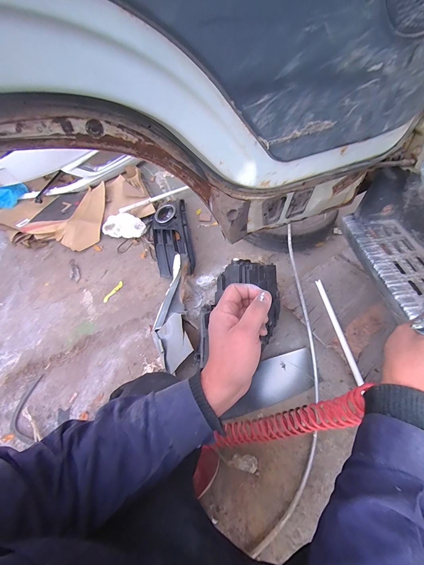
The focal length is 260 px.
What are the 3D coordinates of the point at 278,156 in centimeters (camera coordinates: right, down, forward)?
(10.3, -19.5, 39.8)

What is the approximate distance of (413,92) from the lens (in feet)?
1.336

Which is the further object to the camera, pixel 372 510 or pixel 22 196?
pixel 22 196

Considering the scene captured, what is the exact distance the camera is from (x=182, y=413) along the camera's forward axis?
0.300 meters

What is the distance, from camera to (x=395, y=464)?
0.269 m

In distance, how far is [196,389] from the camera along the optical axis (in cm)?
30.5

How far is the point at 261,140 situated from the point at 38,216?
131.1cm

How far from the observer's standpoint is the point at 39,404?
0.873 m

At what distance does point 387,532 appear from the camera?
9.41 inches

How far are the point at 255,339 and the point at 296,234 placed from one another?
2.921 ft

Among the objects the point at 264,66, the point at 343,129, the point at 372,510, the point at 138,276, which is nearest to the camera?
the point at 372,510

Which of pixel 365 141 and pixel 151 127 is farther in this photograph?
pixel 365 141

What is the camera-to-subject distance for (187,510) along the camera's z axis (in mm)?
373

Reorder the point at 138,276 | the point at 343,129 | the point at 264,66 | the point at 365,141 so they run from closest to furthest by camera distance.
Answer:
the point at 264,66
the point at 343,129
the point at 365,141
the point at 138,276

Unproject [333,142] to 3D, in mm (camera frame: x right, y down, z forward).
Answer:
(200, -231, 423)

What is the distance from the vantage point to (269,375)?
88.4 cm

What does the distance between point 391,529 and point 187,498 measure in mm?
263

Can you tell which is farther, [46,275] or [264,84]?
[46,275]

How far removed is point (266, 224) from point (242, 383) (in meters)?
0.434

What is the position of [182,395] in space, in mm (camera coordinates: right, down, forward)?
(-36, 135, 306)

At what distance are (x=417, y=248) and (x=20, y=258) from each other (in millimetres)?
1569

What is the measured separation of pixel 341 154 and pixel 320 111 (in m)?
0.118

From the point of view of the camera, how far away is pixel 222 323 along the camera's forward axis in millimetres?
314
